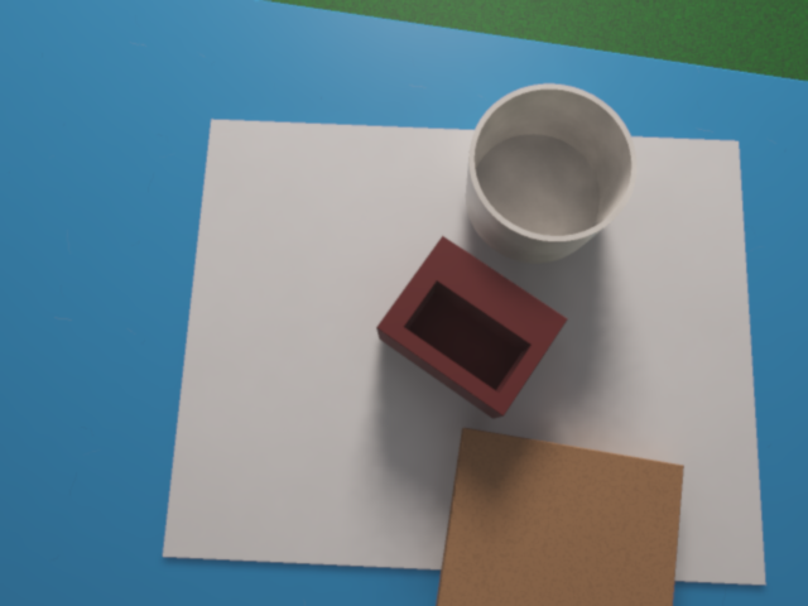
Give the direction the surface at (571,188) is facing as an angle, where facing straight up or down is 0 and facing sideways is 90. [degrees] 0
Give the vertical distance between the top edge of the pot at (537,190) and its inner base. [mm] 68
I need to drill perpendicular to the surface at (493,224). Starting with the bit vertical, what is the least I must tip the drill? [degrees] 88
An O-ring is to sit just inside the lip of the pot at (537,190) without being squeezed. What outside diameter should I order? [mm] 116
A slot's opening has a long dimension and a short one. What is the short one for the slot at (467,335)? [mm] 43
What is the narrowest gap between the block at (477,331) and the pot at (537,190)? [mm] 27
